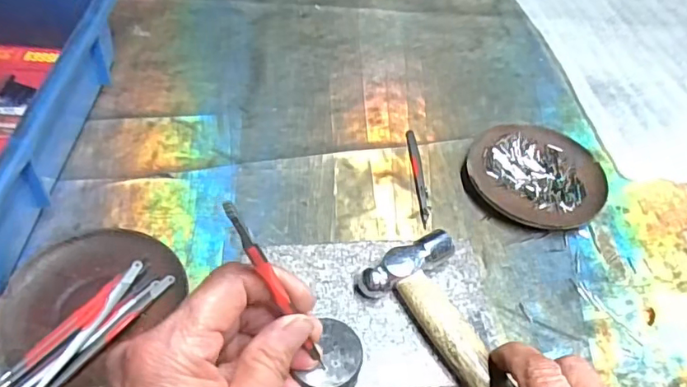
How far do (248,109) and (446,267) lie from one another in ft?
0.851

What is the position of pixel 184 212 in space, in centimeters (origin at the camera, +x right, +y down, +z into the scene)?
(-12.2, 1.4, 40.5)

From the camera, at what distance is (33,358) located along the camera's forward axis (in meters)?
0.312

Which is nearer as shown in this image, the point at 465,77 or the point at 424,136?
the point at 424,136

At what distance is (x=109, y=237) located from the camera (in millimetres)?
382

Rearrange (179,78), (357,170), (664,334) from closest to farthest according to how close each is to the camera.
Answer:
(664,334), (357,170), (179,78)

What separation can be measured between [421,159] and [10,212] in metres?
0.313

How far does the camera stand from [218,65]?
0.534 meters

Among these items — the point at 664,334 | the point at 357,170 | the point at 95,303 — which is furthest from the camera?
the point at 357,170

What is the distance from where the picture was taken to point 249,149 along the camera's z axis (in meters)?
0.460

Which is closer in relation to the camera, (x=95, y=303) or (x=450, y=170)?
(x=95, y=303)

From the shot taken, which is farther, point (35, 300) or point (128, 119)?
point (128, 119)

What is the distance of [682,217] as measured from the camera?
17.51 inches

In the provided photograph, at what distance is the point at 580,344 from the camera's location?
0.366 meters

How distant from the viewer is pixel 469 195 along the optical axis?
0.443 m

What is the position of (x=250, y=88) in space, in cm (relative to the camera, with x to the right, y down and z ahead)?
(-9.0, -10.2, 51.6)

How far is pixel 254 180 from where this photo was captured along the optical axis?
1.436 ft

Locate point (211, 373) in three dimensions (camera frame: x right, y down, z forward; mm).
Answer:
(-48, 66, 194)

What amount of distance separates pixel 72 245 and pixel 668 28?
68.9 cm

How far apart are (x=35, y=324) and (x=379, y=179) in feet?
0.885

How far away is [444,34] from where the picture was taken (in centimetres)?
60.4

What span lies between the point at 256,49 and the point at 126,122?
158 mm
